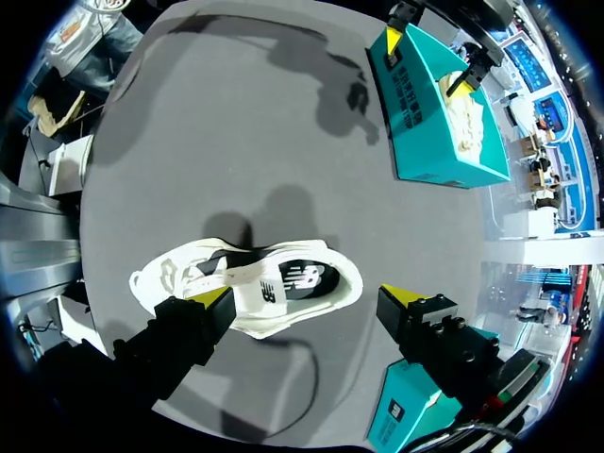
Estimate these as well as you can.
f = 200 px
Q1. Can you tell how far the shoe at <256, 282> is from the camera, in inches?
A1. 7.4in

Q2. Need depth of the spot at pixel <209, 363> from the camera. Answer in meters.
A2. 0.238m

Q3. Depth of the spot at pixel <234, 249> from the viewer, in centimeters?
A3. 25.9cm

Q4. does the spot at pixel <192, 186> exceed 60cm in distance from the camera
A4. no

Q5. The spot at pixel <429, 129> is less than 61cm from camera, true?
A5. yes

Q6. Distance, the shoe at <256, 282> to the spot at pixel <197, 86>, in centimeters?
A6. 34.4cm

